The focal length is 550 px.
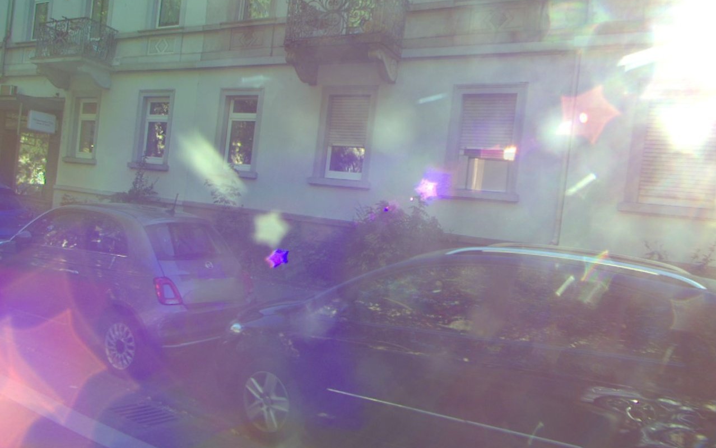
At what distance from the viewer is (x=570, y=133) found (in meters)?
9.30

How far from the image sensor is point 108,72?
49.0 ft

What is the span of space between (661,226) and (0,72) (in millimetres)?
18867

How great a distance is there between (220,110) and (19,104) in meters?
7.00

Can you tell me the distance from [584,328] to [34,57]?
18637 millimetres

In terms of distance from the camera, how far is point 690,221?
843 centimetres

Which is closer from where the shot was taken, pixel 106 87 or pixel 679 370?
pixel 679 370

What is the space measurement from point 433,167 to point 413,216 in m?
0.97

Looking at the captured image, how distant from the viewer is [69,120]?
1589cm

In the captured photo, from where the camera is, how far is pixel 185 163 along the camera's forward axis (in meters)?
13.6

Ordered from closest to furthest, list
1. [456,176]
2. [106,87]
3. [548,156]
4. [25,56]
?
[548,156]
[456,176]
[106,87]
[25,56]

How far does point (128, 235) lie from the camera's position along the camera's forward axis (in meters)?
5.22

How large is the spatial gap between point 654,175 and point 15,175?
680 inches

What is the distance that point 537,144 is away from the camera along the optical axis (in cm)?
965

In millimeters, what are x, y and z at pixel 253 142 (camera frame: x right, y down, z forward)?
(-2868, -2138, 14958)

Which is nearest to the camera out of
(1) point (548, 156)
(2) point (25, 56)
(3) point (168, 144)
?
(1) point (548, 156)

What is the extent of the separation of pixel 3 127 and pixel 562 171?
17.1 meters

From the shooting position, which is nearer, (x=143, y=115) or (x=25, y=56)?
(x=143, y=115)

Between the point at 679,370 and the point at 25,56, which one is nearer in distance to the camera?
the point at 679,370

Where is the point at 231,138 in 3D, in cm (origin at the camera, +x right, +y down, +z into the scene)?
(-309, -198, 1329)

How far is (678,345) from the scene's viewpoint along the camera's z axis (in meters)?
3.03

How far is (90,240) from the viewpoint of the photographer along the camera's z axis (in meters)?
5.42

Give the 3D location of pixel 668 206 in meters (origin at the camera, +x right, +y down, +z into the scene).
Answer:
(4.67, -0.25, 8.57)
